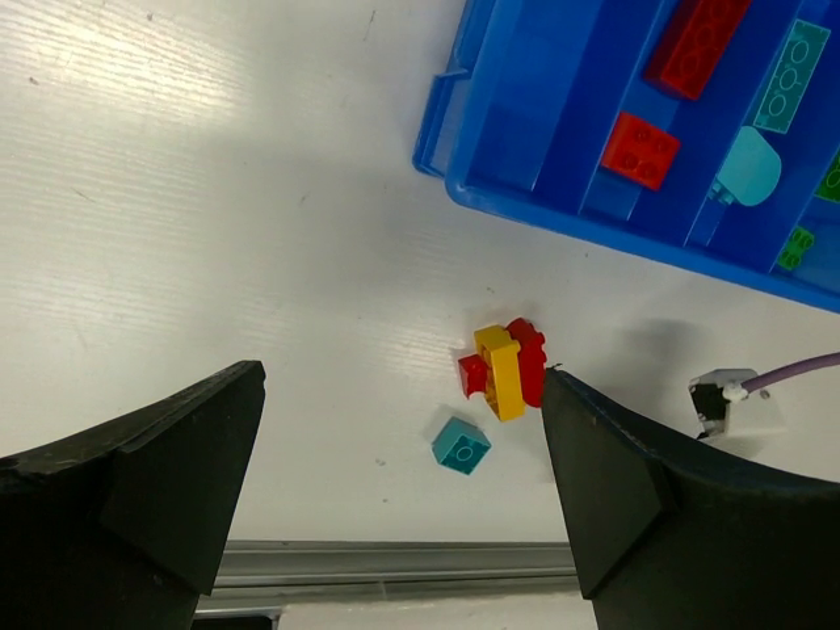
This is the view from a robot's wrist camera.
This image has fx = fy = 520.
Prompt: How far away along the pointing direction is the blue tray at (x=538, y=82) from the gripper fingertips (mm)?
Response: About 230 mm, forward only.

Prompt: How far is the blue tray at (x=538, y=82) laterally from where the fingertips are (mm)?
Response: 77 mm to the right to line up with the blue tray at (x=538, y=82).

